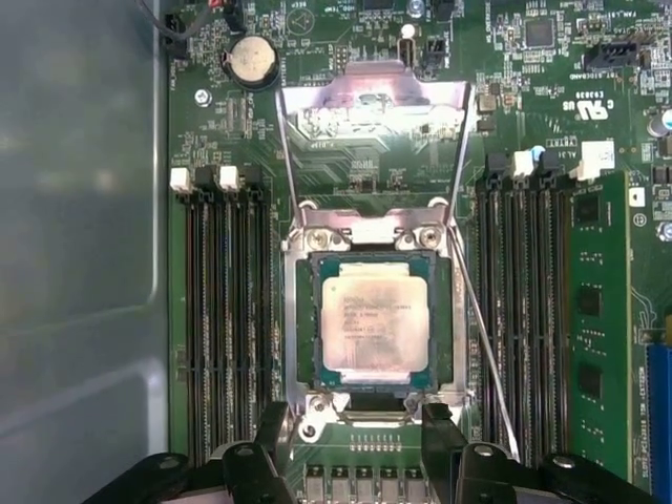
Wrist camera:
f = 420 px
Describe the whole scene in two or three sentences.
A green circuit board is seen from above, with a square metal-topped processor sitting in an open socket and its metal frame raised. Dark memory slots stand on both sides of the socket, and a plain grey surface fills the left side of the view. Two black gripper fingers reach in from the bottom edge.
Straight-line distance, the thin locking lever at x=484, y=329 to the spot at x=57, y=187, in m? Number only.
0.16
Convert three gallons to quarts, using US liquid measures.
12 quarts
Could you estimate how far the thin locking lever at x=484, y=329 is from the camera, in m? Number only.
0.17
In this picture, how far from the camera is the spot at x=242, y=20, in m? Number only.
0.18
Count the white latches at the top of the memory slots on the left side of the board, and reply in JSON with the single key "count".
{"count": 2}
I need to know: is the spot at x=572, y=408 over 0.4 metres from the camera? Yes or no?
No.
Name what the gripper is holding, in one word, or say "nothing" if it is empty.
Nothing
